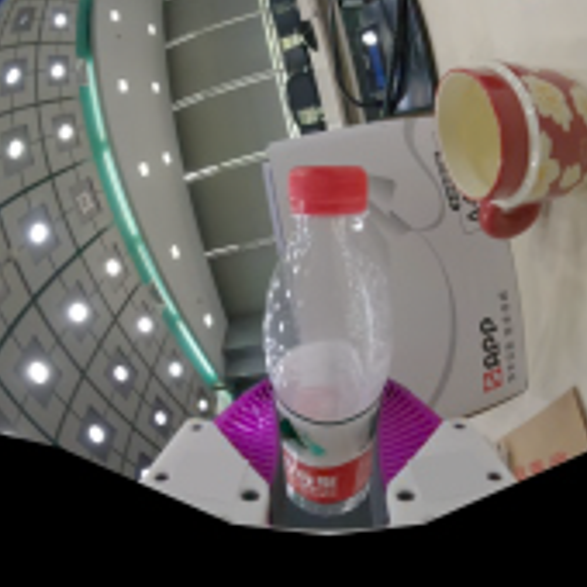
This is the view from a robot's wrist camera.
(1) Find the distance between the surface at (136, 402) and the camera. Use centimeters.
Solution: 252.9
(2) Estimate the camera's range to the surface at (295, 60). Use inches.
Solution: 143.6
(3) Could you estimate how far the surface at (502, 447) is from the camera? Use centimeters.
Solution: 29.9
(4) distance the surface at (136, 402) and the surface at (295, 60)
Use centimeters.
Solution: 502.3
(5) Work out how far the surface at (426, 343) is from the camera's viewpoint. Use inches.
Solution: 9.9
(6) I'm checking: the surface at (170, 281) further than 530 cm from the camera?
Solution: No.
